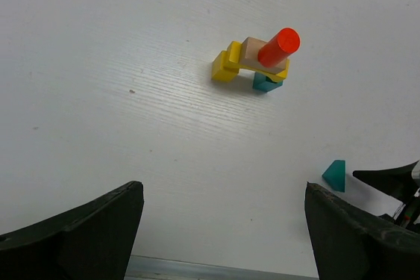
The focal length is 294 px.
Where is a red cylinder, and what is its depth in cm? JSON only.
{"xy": [280, 46], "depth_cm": 27.2}
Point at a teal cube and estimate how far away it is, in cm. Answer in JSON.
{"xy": [266, 83], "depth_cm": 38.5}
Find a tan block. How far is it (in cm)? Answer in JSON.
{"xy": [256, 49], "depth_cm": 31.9}
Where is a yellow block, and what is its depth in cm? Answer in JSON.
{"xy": [224, 64], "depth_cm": 35.4}
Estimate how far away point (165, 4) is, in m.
0.384
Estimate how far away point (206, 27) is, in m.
0.401
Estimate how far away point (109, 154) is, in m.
0.371
